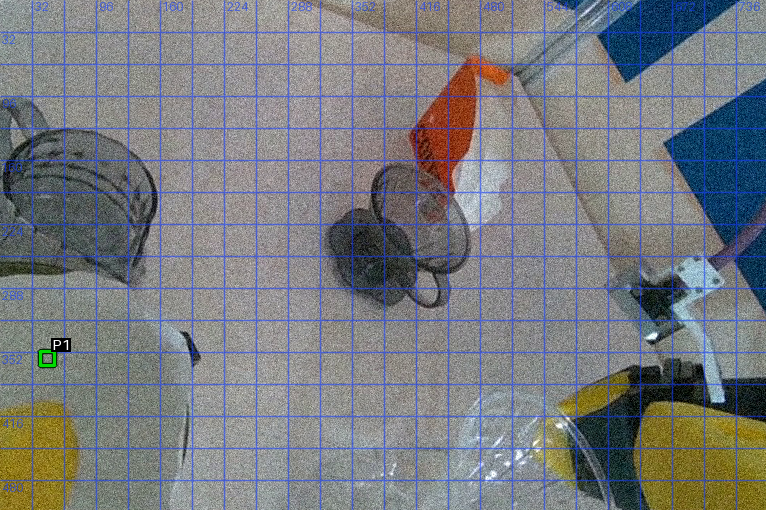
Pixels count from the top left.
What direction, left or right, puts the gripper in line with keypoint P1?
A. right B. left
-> B
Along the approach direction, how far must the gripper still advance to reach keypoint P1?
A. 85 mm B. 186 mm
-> A
